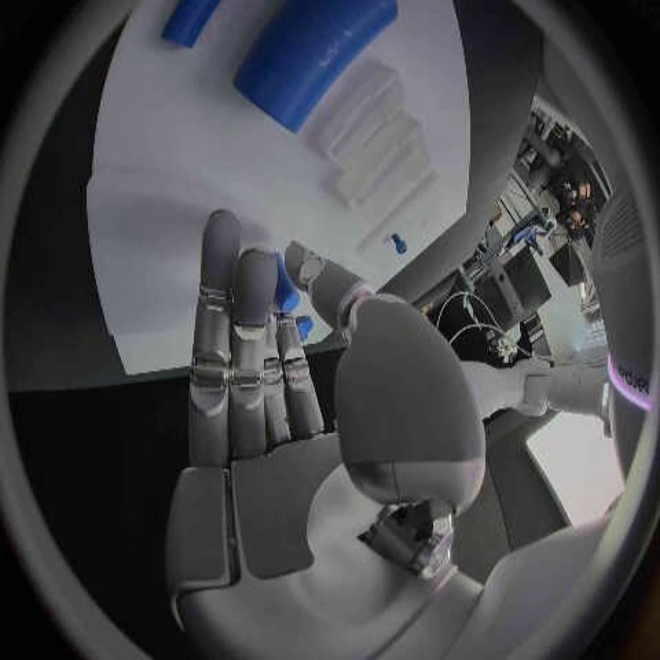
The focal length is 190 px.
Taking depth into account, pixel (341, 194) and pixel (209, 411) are 14.1 cm apart.
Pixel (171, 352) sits 17.6 cm from the camera.
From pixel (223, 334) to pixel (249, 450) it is 4.7 cm.
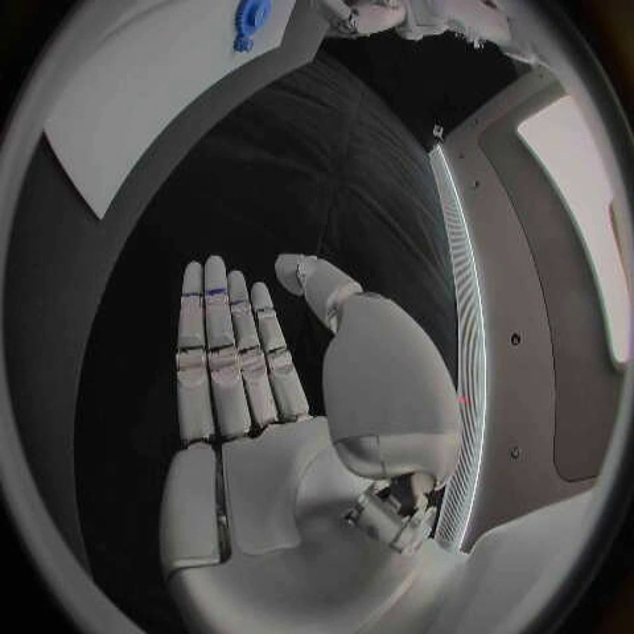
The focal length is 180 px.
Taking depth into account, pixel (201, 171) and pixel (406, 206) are 133.1 cm apart.
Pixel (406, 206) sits 115.8 cm from the camera.
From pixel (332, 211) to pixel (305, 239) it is 20.9 cm.
